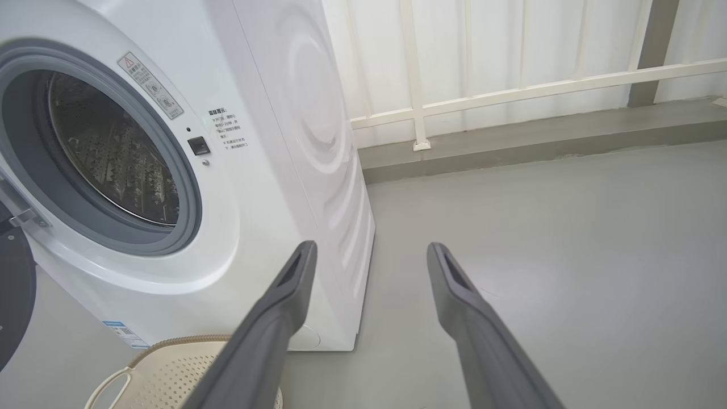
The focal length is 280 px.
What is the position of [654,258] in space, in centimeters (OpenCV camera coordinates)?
(58.7, 10.8, 53.0)

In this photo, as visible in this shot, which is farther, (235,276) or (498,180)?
(498,180)

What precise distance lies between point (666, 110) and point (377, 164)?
1035 millimetres

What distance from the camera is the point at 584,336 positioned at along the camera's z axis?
1.481ft

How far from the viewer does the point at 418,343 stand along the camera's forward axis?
1.702 ft

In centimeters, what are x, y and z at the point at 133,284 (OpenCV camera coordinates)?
(-41.9, 14.8, 50.0)

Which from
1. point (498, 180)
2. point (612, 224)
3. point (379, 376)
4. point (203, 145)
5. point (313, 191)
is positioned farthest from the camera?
point (498, 180)

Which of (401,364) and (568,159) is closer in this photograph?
(401,364)

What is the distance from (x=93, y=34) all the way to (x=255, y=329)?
1.299 feet

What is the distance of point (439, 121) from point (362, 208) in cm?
65.9

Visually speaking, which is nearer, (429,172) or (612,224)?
(612,224)

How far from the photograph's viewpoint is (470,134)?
1129 millimetres

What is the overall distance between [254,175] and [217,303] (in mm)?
289

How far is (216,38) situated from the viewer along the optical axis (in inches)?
10.05

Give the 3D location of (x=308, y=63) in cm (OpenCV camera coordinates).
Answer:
(-8.6, -22.7, 44.6)

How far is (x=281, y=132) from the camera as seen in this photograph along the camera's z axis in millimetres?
348

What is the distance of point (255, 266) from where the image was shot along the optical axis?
418 millimetres

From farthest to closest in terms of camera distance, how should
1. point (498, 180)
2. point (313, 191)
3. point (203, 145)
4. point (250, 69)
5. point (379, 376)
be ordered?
1. point (498, 180)
2. point (379, 376)
3. point (313, 191)
4. point (203, 145)
5. point (250, 69)

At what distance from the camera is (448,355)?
487 millimetres

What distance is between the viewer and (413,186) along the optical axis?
100.3 cm

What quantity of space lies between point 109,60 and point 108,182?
33.7 centimetres

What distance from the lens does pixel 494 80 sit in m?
0.988

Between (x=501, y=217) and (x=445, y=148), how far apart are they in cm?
39.9
